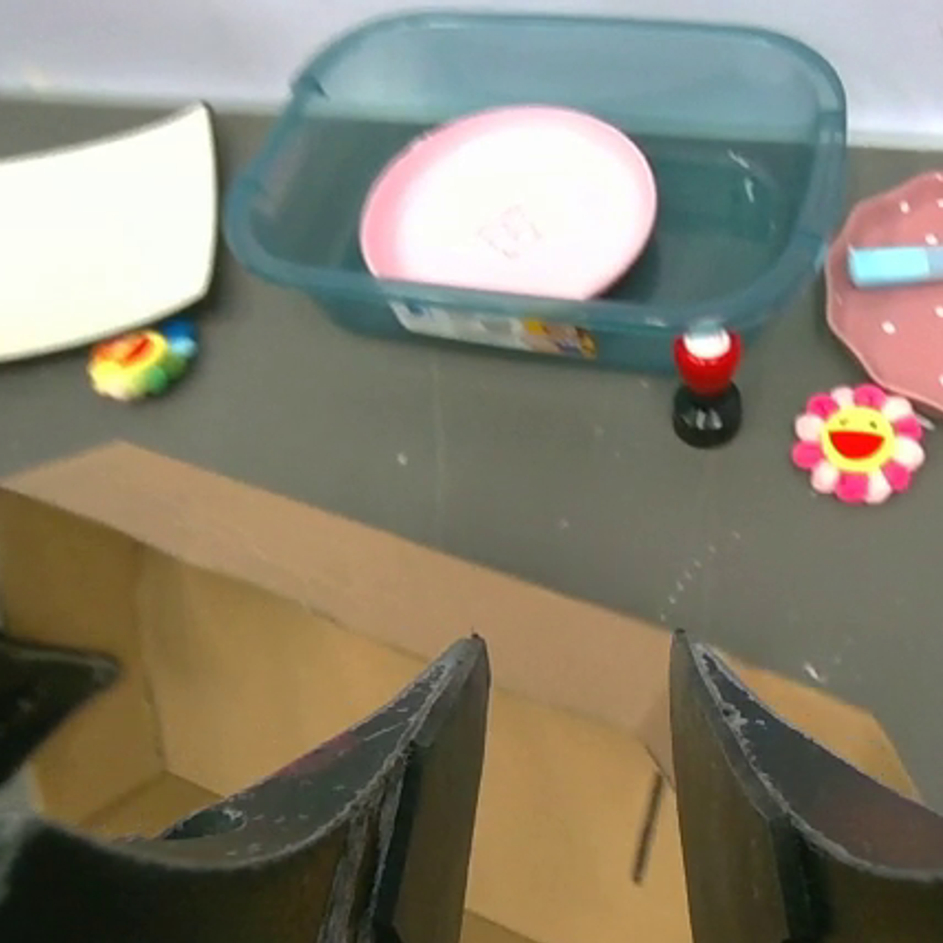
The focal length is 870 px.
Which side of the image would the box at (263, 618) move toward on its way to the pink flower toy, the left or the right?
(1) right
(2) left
(1)
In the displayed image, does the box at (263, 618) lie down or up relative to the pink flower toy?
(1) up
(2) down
(2)
